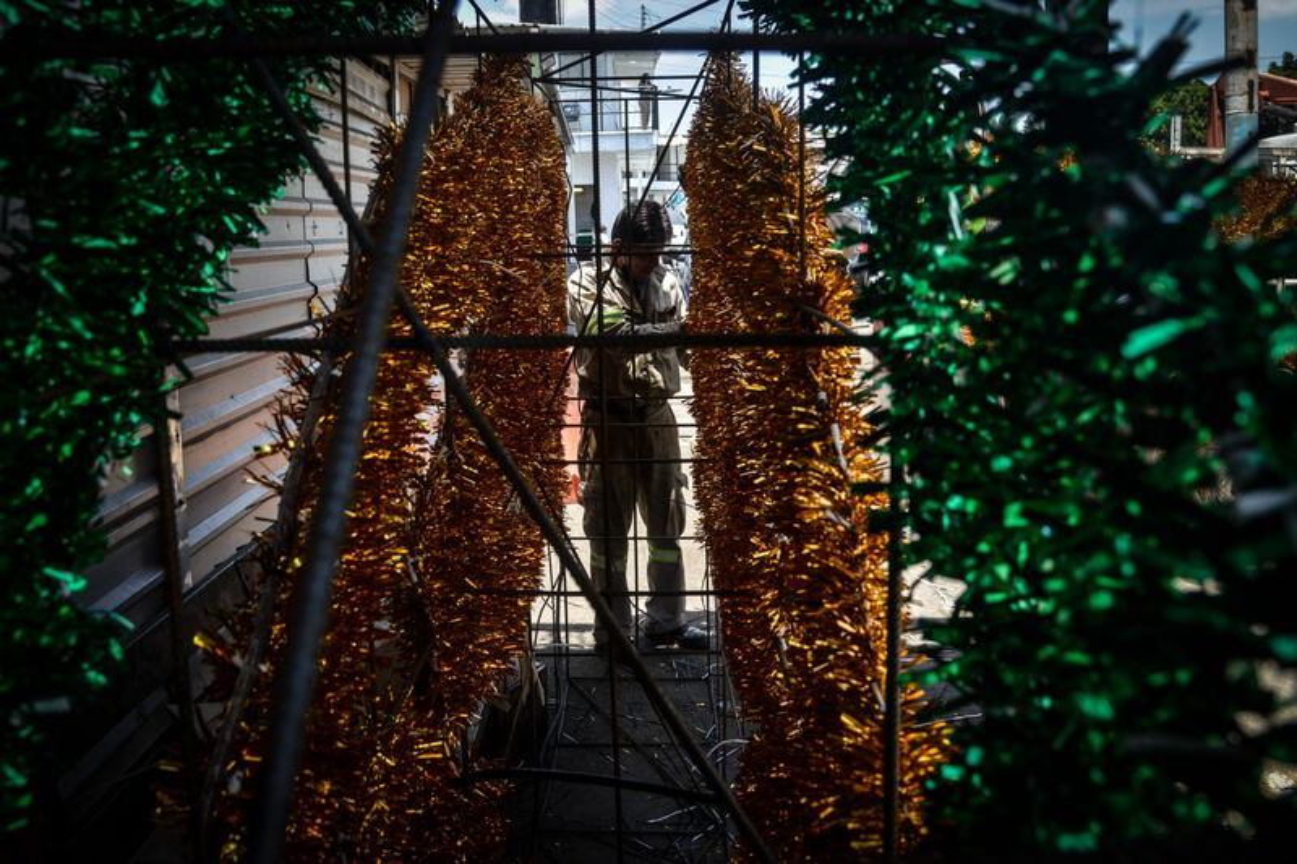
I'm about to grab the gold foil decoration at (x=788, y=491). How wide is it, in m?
Roughly 0.382 m
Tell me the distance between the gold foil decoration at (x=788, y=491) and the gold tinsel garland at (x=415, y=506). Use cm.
Roughly 90.6 cm
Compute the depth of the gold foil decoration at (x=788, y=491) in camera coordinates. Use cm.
Roughly 232.2 cm
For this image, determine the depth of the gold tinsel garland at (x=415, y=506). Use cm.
Roughly 263.9 cm
